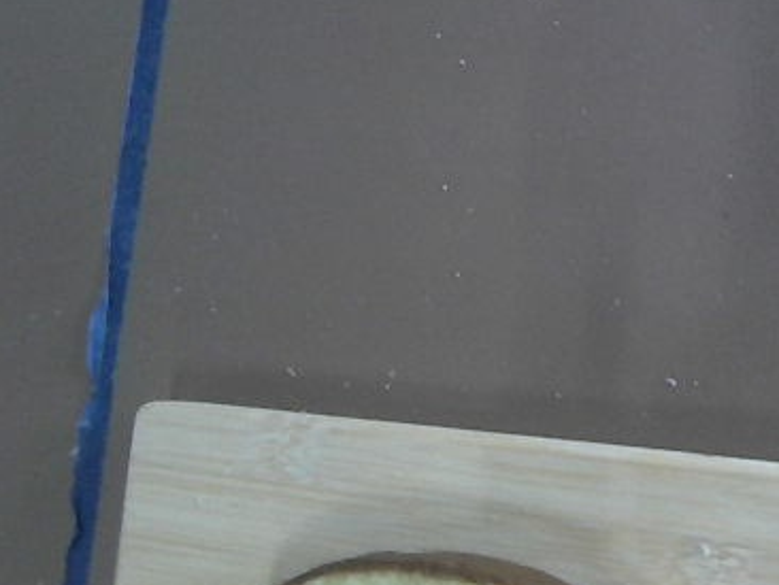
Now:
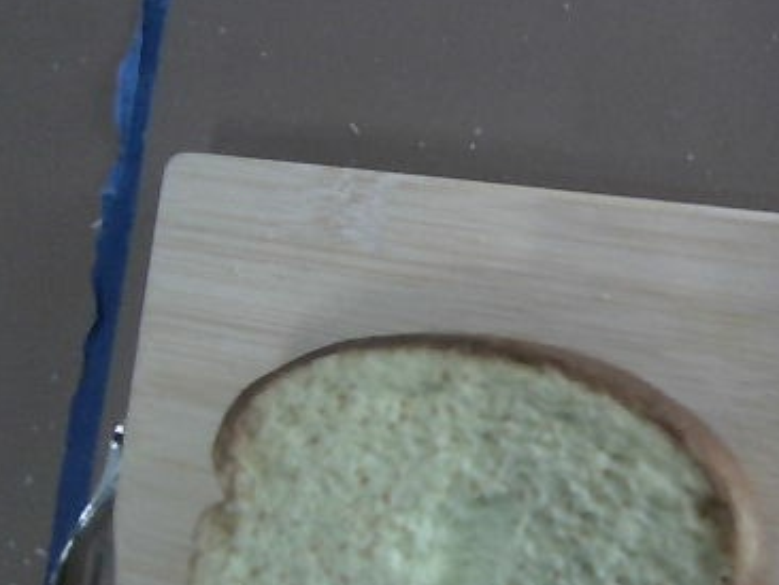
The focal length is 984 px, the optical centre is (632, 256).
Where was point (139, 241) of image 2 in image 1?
[111, 466]
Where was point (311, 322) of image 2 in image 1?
[262, 542]
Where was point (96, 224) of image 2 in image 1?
[74, 452]
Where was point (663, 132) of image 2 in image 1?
[535, 377]
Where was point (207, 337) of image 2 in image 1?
[176, 556]
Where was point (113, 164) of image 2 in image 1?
[87, 401]
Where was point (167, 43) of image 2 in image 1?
[130, 299]
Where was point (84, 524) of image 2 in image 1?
out of view
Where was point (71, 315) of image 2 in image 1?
[53, 530]
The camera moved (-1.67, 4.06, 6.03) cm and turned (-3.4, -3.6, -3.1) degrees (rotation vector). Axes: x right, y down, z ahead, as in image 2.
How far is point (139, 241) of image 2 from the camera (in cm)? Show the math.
Match in image 1: (111, 466)
Lens distortion: small
With the camera's turn undone = (111, 466) rotated by (3.4, 3.6, 3.1) degrees = (184, 375)
Disparity in y = 375 − 241 = 134 px
Pixels from centre = 375 − 256 = 119 px
Depth = (focal length × move down − pixels from centre × move ahead) / disparity = (984 × 4.06 − 119 × 6.03) / 134 = (3995.04 − 717.57) / 134 = 3277.47 / 134 = 24.5 cm
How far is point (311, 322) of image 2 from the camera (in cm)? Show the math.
Match in image 1: (262, 542)
Lens distortion: small
With the camera's turn undone = (262, 542) rotated by (3.4, 3.6, 3.1) degrees = (323, 456)
Disparity in y = 456 − 322 = 134 px
Pixels from centre = 456 − 256 = 200 px
Depth = (focal length × move down − pixels from centre × move ahead) / disparity = (984 × 4.06 − 200 × 6.03) / 134 = (3995.04 − 1206) / 134 = 2789.04 / 134 = 20.8 cm
